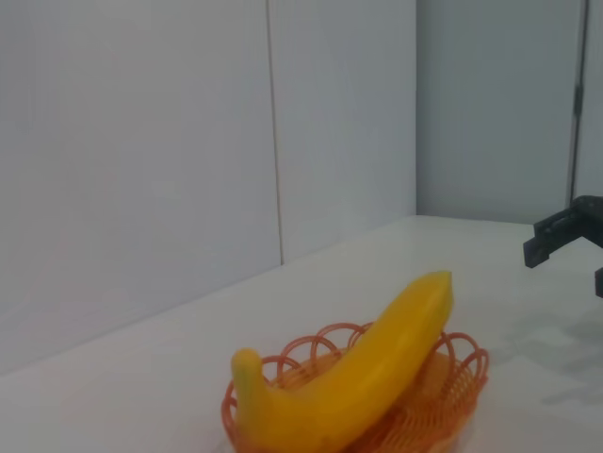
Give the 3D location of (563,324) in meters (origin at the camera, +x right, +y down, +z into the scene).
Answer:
(0.239, 0.085, 0.515)

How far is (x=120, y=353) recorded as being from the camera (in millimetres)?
502

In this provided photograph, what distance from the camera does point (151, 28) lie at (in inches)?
21.24

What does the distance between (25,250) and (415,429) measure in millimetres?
336

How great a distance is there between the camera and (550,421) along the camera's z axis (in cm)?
36.8

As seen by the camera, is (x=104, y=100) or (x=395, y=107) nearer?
(x=104, y=100)

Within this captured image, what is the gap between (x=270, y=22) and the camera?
66.6cm

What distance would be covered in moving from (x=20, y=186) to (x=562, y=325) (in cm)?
47.3

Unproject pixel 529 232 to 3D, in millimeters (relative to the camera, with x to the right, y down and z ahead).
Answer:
(342, 5, 842)

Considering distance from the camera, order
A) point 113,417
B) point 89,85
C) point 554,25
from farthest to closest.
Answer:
1. point 554,25
2. point 89,85
3. point 113,417

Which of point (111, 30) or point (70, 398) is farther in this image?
point (111, 30)

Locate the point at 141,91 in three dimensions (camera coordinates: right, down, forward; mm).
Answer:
(-143, -129, 539)

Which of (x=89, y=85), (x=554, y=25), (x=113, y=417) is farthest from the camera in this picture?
(x=554, y=25)

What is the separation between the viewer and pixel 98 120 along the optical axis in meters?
0.509

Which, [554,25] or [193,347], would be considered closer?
[193,347]

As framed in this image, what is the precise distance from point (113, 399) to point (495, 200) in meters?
0.715

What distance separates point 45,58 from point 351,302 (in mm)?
359

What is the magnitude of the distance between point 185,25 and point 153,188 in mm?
163

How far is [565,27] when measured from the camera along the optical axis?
828 millimetres

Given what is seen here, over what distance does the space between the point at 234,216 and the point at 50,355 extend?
9.61 inches

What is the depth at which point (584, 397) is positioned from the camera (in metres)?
0.394

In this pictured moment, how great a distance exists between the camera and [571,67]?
835 millimetres

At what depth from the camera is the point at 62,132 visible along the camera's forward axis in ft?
1.589
